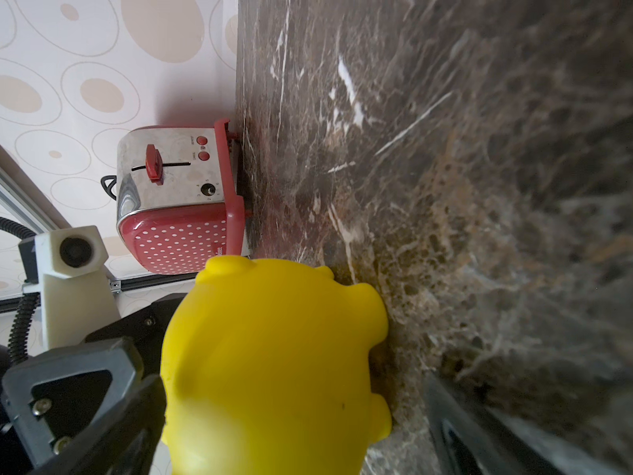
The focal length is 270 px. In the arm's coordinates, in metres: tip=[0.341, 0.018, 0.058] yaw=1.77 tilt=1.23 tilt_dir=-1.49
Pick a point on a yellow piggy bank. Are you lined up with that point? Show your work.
Yellow piggy bank: at (247, 370)
Spot straight below the gripper: (411, 352)
Gap right in the image: about -0.012 m
Gap up in the image: about 0.001 m
Image right, in the arm's axes = (cos(yaw), sin(yaw)) = (cos(1.77), sin(1.77)) = (-0.198, 0.980)
Image up, in the arm's axes = (-sin(yaw), cos(yaw)) = (-0.980, -0.198)
Move = gap right * image right + gap up * image up = -0.012 * (-0.198, 0.980) + 0.001 * (-0.980, -0.198) = (0.001, -0.012) m
Goal = tip + move = (0.341, 0.018) + (0.001, -0.012) = (0.342, 0.006) m
Length of the move = sqrt(0.001^2 + (-0.012)^2) = 0.012 m
Lined up (within 0.02 m)? 0.012 < 0.02, so yes
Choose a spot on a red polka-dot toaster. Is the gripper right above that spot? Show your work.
Red polka-dot toaster: at (181, 218)
Spot straight below the gripper: (411, 352)
Gap right in the image: about -0.323 m
Gap up in the image: about -0.028 m (as if seen from straight overhead; perspective puts the point's pixel above the landing spot)
Image right, in the arm's axes = (cos(yaw), sin(yaw)) = (cos(1.77), sin(1.77)) = (-0.198, 0.980)
Image up, in the arm's axes = (-sin(yaw), cos(yaw)) = (-0.980, -0.198)
Move = gap right * image right + gap up * image up = -0.323 * (-0.198, 0.980) + (-0.028) * (-0.980, -0.198) = (0.091, -0.311) m
Goal = tip + move = (0.341, 0.018) + (0.091, -0.311) = (0.432, -0.293) m
Length of the move = sqrt(0.091^2 + (-0.311)^2) = 0.324 m
Lined up (within 0.02 m)? 0.324 >= 0.02, so no
